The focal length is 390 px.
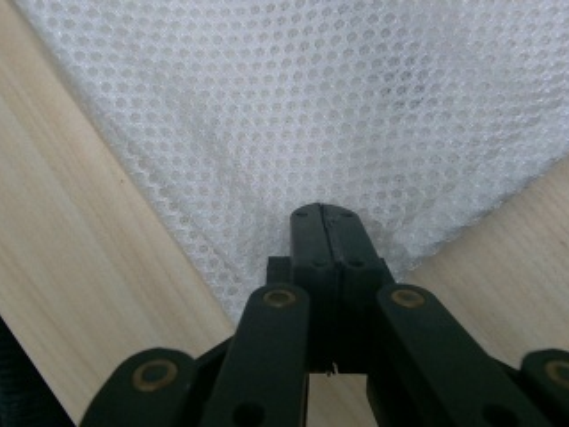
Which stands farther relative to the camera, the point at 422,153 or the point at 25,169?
the point at 25,169

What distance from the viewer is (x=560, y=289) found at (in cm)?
10.6

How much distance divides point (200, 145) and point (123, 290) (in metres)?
0.052

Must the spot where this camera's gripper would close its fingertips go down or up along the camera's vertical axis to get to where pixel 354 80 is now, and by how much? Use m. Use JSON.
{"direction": "up", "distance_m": 0.044}

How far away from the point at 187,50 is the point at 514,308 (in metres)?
0.123

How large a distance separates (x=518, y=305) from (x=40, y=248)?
147mm

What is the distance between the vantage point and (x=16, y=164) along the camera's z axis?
12.8 centimetres

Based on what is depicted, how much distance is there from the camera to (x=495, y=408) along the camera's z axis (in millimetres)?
44

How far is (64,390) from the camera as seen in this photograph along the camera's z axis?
0.408 feet

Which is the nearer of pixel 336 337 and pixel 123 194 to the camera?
pixel 336 337

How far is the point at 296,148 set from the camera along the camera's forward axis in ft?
0.364

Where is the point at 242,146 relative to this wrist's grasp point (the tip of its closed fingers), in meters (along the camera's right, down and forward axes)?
(-0.022, -0.027, 0.004)

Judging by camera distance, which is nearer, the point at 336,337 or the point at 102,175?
the point at 336,337

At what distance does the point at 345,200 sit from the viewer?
0.101 metres

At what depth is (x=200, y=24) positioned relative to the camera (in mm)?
119

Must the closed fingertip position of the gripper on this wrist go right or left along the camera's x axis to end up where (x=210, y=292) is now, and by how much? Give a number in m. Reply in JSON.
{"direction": "left", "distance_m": 0.032}

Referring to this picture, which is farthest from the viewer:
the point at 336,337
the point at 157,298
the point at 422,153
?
the point at 157,298

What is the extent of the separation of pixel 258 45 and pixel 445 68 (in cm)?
5.4

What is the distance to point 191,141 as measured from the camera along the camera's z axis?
11.8cm

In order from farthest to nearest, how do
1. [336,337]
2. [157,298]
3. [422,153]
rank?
1. [157,298]
2. [422,153]
3. [336,337]

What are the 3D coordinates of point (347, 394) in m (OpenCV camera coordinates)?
(0.019, 0.053, 0.113)

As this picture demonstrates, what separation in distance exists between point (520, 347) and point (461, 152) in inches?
2.26

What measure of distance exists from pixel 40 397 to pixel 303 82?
0.138 meters

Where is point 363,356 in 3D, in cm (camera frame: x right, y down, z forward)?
(1.5, 2.7, 7.3)

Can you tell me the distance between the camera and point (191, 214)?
0.117 metres

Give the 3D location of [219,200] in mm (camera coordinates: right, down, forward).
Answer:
(-18, -4, 110)

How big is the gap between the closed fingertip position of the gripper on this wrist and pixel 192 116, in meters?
0.053
